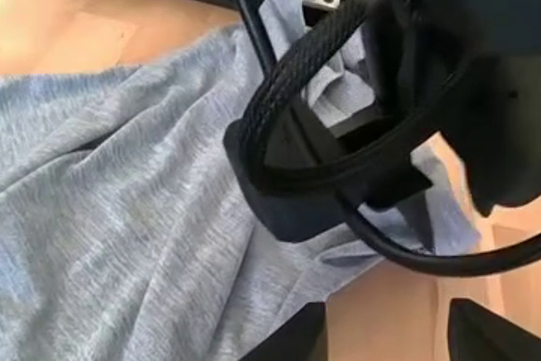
[request] Which way is the grey cloth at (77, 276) from the fingertips, left or right, and how far?
[reply] Left 14.2 centimeters
[request] How far off is the grey cloth from whoever took this picture?
[reply] 24.2 centimeters
